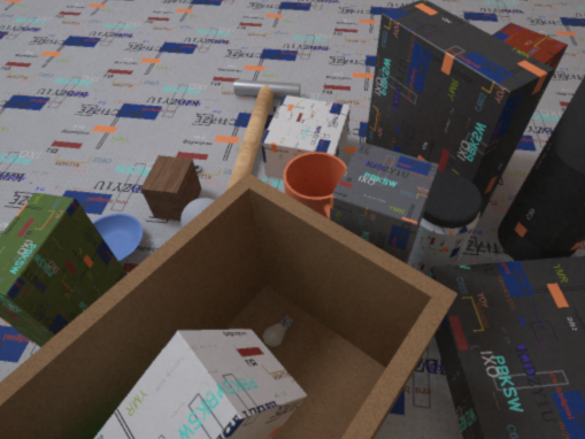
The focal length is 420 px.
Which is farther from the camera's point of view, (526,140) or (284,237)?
(526,140)

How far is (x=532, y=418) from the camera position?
1.127 ft

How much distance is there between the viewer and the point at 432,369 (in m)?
0.42

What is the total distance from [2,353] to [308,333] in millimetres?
325

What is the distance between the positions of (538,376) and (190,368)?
315 mm

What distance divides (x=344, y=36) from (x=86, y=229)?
2.194 ft

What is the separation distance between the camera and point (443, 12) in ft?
1.45

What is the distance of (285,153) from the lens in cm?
55.8

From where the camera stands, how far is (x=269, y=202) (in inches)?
13.95

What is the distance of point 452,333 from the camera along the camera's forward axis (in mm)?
393

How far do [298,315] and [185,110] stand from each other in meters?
0.42

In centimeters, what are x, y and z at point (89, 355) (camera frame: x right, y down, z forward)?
(-14.3, 9.6, 30.1)

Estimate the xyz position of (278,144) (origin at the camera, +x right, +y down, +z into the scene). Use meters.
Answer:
(-0.018, -0.099, 0.551)

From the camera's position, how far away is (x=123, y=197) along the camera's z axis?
23.28 inches

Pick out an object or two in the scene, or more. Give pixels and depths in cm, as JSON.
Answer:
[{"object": "jar", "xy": [446, 223], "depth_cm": 40.1}, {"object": "hammer", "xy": [258, 118], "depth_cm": 64.8}, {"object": "box", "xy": [452, 93], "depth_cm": 41.0}]

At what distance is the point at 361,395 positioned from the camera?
0.41 metres
